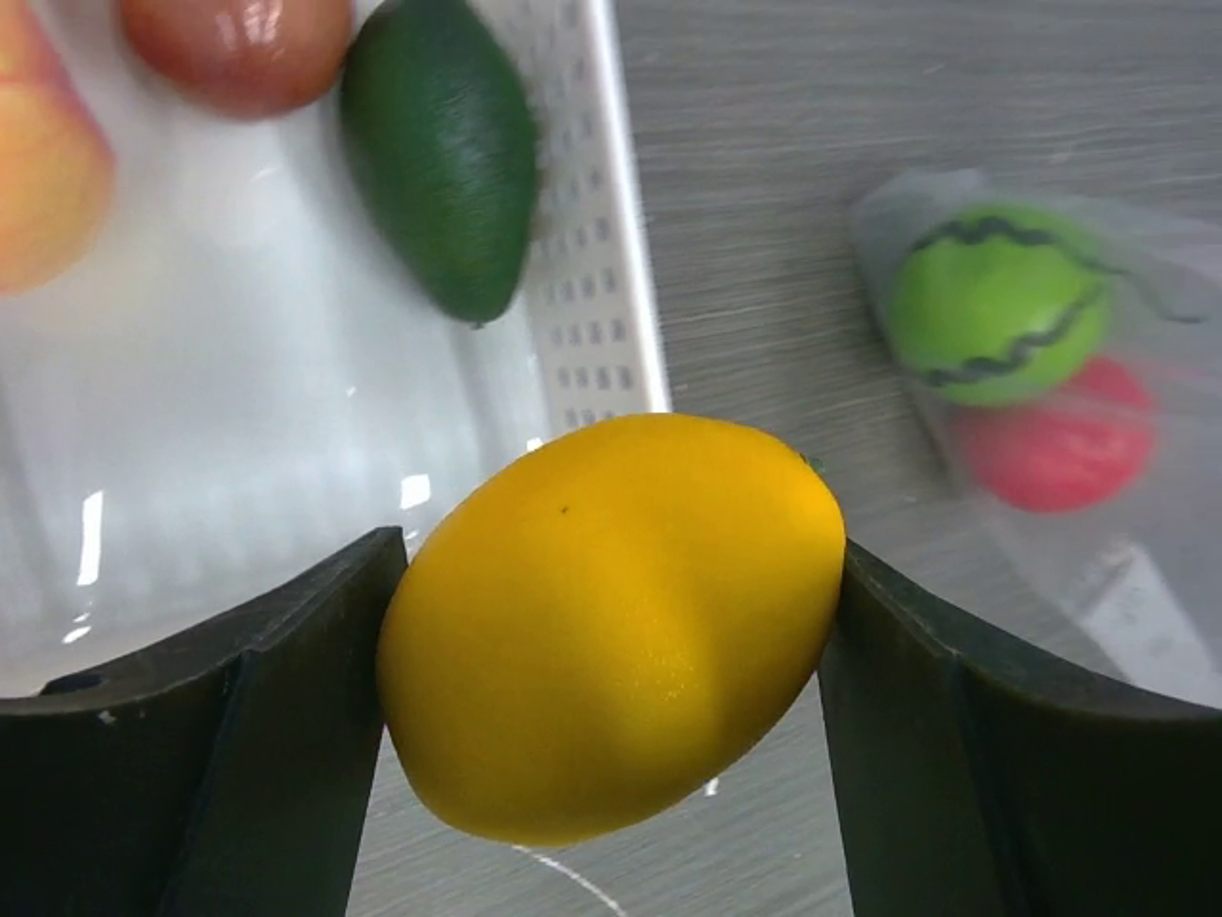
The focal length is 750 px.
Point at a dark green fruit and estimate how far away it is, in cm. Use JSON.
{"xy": [443, 155], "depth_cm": 21.3}
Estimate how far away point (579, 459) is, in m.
0.12
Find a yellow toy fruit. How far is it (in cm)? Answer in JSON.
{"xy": [611, 619], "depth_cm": 10.3}
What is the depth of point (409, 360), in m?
0.27
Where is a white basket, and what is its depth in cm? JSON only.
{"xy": [575, 213], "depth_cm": 23.2}
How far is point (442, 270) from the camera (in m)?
0.23
